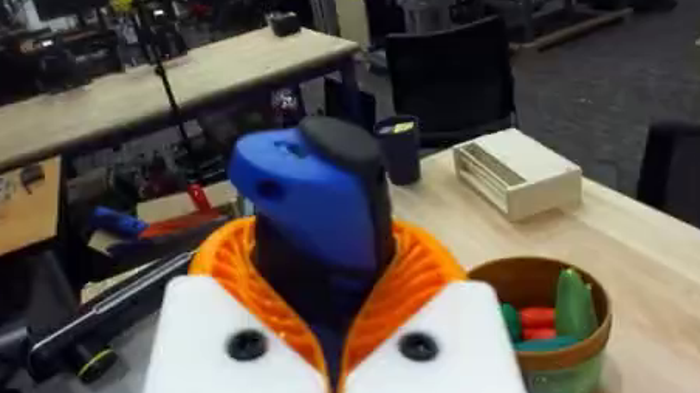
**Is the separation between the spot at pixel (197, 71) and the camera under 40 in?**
No.

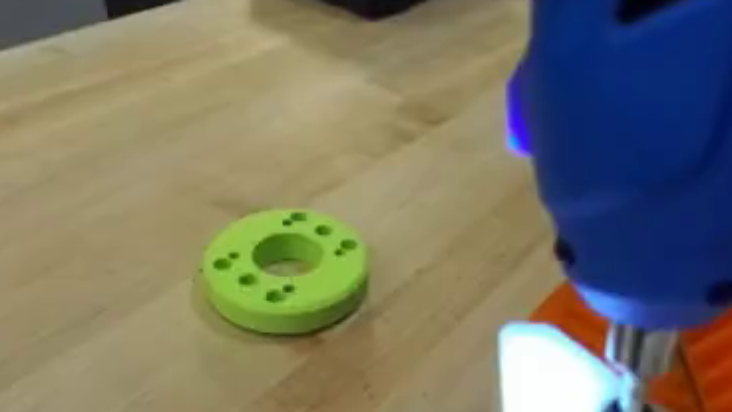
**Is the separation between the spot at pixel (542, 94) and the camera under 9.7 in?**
Yes.

